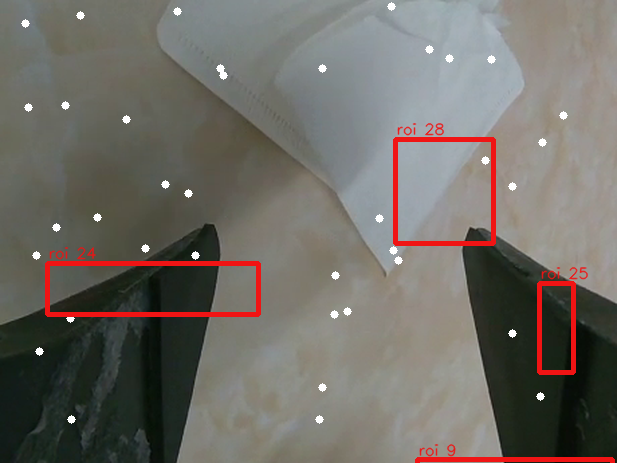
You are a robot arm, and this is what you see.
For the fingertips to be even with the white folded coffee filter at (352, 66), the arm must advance 6.0cm.
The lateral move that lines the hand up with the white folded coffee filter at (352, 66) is 0.3cm to the right.
